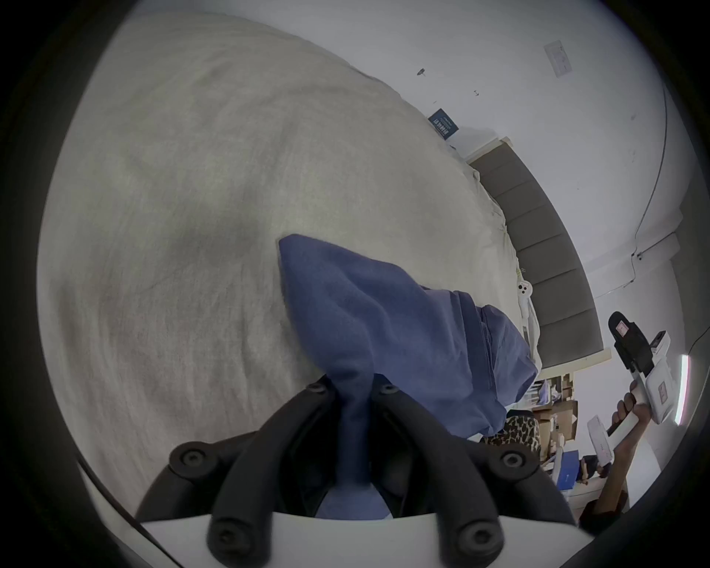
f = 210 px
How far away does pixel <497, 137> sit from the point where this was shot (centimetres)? 84.9 centimetres
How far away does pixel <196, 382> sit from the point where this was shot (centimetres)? 6.5 centimetres
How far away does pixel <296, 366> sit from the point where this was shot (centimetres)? 9.8 centimetres
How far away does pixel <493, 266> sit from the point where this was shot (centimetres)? 43.6 centimetres
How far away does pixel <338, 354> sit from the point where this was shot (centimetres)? 10.7 centimetres
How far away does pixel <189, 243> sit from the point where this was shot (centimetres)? 7.9 centimetres
